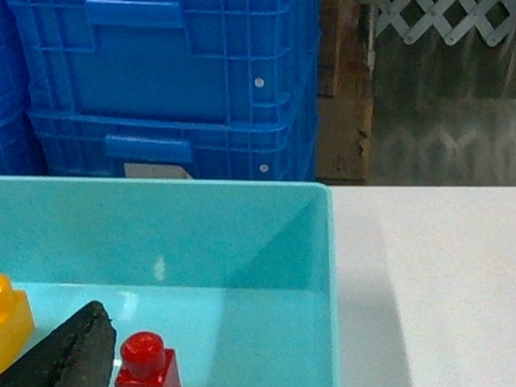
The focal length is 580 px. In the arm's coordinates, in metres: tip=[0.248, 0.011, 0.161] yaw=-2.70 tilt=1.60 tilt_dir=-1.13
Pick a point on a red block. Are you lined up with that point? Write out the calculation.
Red block: at (147, 380)
Going straight down, the gripper lands: below the picture
Gap right in the picture ≈ -0.100 m
Gap up in the picture ≈ 0.170 m
Picture right, in the arm's axes = (cos(yaw), sin(yaw)) = (cos(-2.70), sin(-2.70)) = (-0.904, -0.427)
Picture up, in the arm's axes = (-sin(yaw), cos(yaw)) = (0.427, -0.904)
Move = gap right × picture right + gap up × picture up = -0.100 × (-0.904, -0.427) + 0.170 × (0.427, -0.904) = (0.163, -0.111) m
New position = tip + move = (0.248, 0.011) + (0.163, -0.111) = (0.411, -0.100) m
Length of the move = √(0.163² + (-0.111)²) = 0.197 m
Lined up (within 0.02 m)? 0.197 ≥ 0.02, so no
